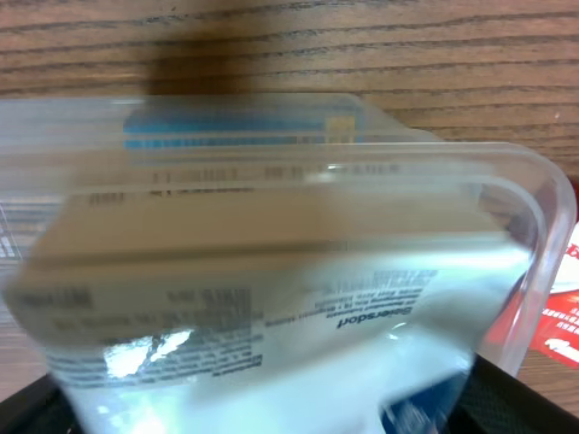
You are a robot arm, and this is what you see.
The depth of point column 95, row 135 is 6.3 in.
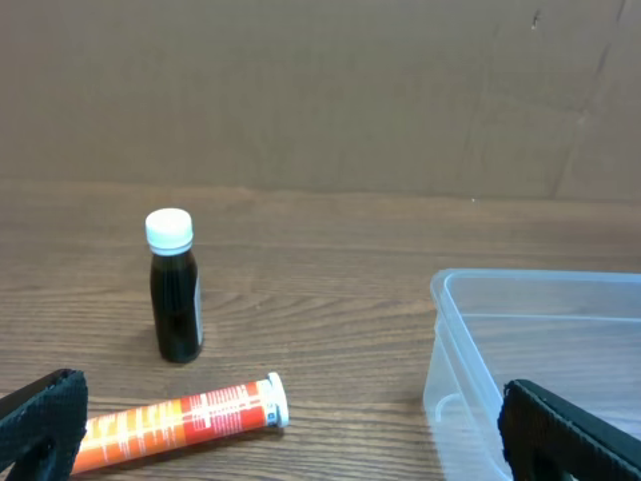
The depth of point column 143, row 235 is 18.9 in.
